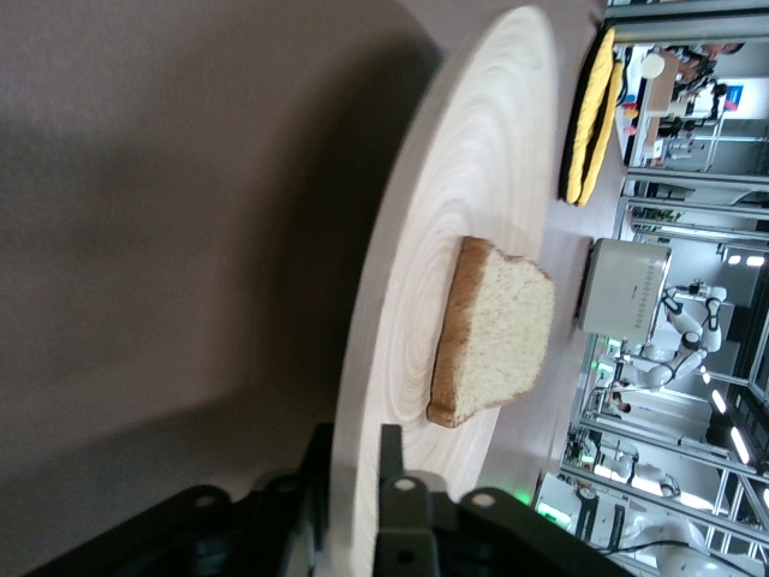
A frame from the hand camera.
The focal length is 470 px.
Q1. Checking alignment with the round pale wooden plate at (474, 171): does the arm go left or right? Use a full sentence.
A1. Relative to my fingers, the round pale wooden plate at (474, 171) is on my right.

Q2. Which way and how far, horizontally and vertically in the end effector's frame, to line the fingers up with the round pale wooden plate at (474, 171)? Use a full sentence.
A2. The alignment correction needed for the round pale wooden plate at (474, 171) in the gripper's frame is 5.6 cm to the right and 12.0 cm up.

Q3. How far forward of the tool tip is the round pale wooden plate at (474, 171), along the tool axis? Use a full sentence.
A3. Along the gripper's pointing direction, the round pale wooden plate at (474, 171) lies ahead of the fingertips by 9.5 cm.

